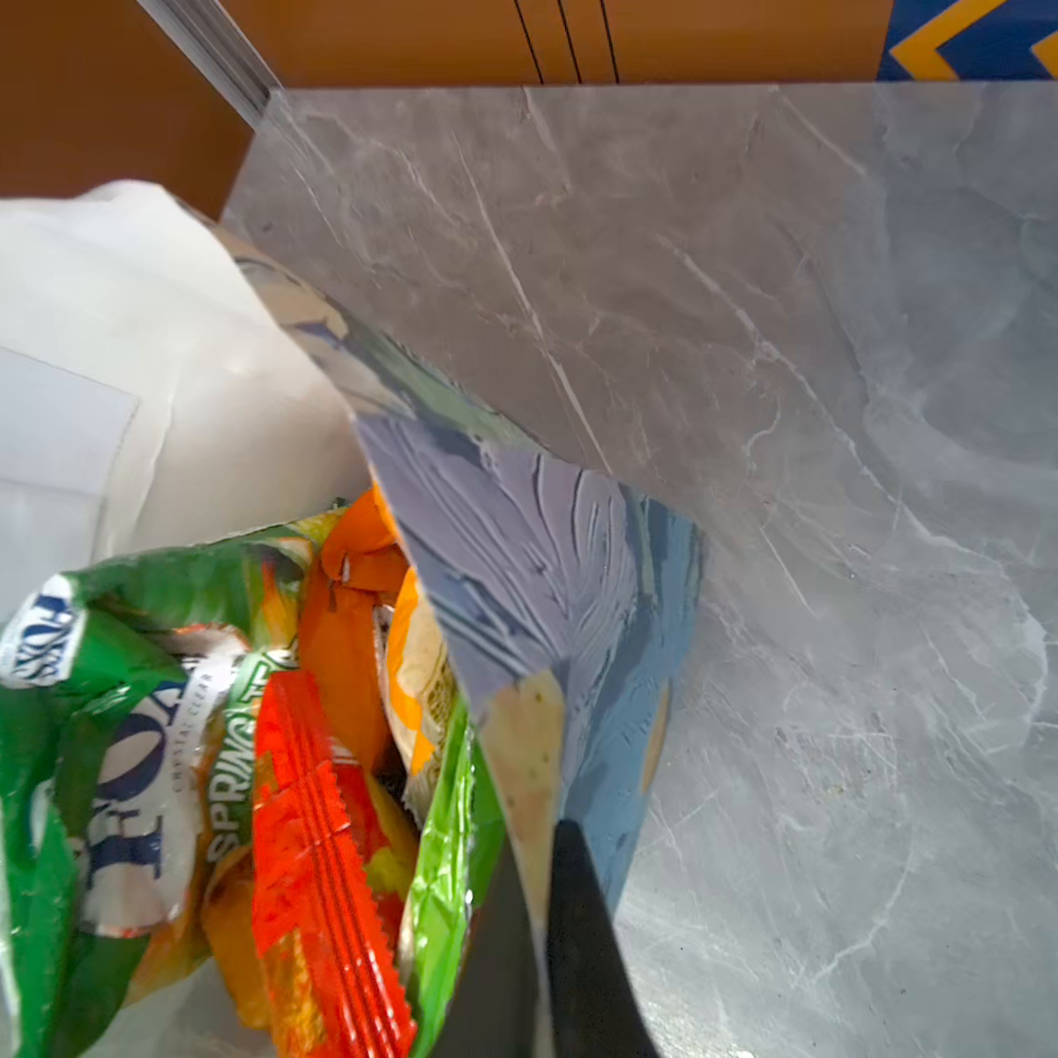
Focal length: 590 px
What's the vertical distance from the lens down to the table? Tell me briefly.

It's 392 mm up.

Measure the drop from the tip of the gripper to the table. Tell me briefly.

The drop is 292 mm.

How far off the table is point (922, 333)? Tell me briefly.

It's 0 mm up.

